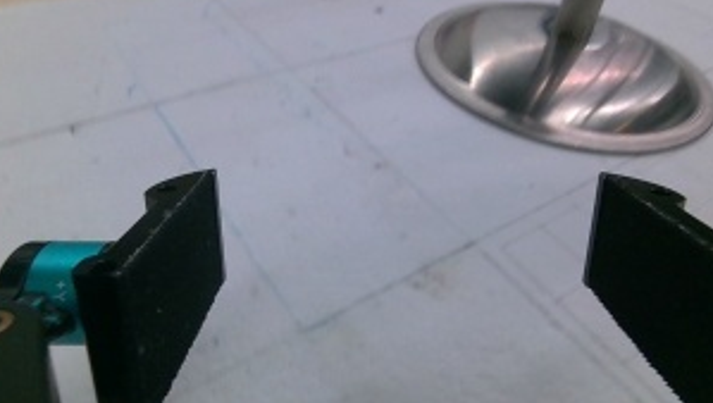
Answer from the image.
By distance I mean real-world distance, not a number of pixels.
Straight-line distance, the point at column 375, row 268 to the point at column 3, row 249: 4 inches.
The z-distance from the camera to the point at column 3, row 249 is 6 inches.
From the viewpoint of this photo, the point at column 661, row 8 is 13 inches away.
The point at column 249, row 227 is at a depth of 7 inches.
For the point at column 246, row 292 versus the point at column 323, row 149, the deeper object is the point at column 323, row 149.
